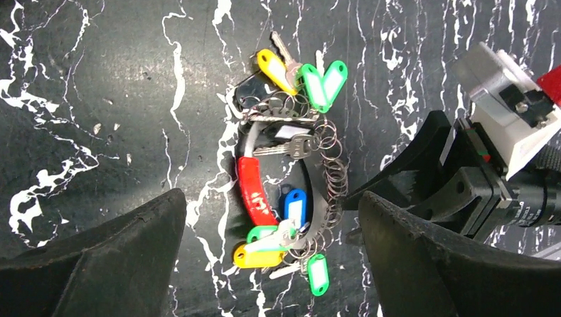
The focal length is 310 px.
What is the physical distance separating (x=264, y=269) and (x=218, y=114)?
0.484ft

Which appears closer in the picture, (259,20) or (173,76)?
(173,76)

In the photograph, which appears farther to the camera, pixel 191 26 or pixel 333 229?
pixel 333 229

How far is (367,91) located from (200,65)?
0.174 metres

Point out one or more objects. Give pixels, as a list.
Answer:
- keyring (254, 186)

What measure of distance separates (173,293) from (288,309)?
0.119 meters

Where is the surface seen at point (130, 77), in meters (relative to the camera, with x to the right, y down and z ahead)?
(-0.103, -0.056, 0.208)

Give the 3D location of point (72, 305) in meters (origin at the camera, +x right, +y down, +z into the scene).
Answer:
(-0.045, 0.032, 0.065)

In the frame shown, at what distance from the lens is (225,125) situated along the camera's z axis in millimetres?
246

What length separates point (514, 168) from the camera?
0.196 metres

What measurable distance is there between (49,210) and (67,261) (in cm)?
16.8

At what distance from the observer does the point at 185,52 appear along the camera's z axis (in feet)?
0.734

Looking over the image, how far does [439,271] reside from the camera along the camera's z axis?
75 millimetres

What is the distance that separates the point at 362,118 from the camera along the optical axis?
31.9 centimetres

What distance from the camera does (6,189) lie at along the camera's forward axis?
0.599 ft

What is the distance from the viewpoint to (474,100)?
180 mm

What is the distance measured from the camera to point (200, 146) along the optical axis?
238 millimetres

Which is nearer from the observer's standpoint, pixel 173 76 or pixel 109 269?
pixel 109 269
